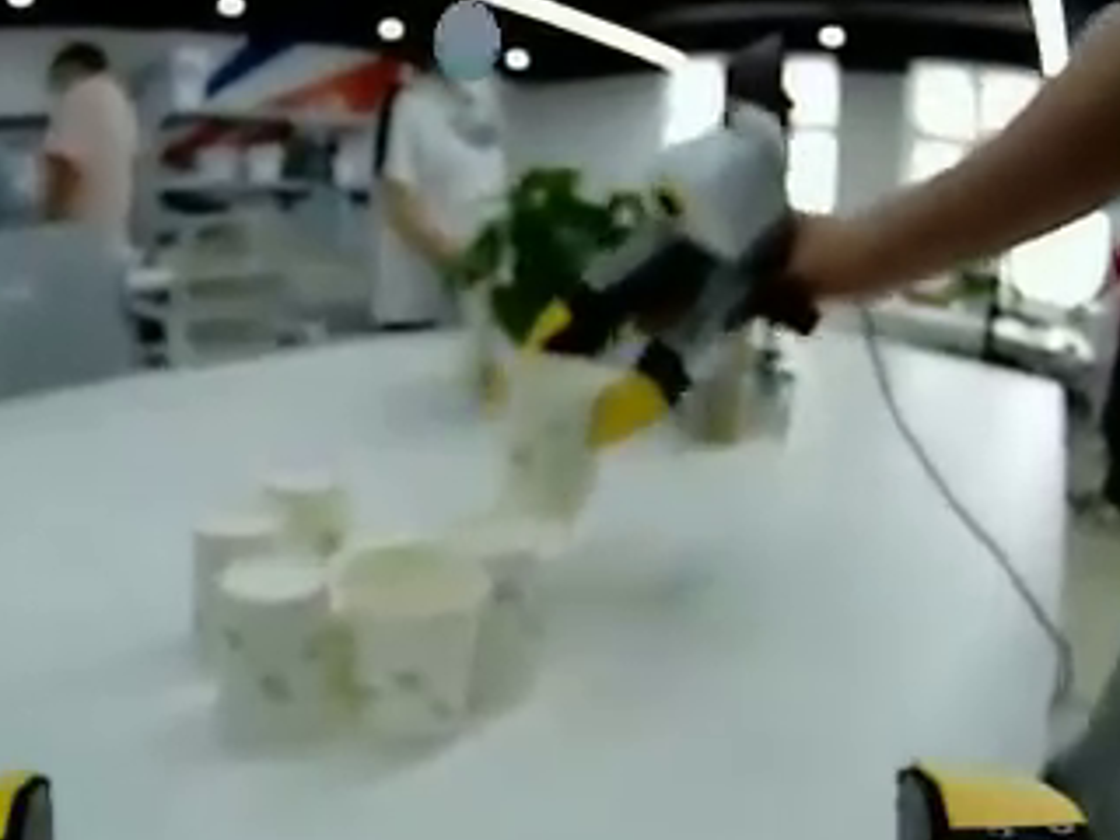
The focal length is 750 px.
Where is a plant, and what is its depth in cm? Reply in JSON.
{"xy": [533, 253], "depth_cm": 82.8}
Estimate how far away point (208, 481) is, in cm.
70.1
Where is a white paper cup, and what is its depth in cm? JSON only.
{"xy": [407, 596], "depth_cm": 34.7}
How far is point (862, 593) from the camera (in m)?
0.51
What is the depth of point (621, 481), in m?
0.73
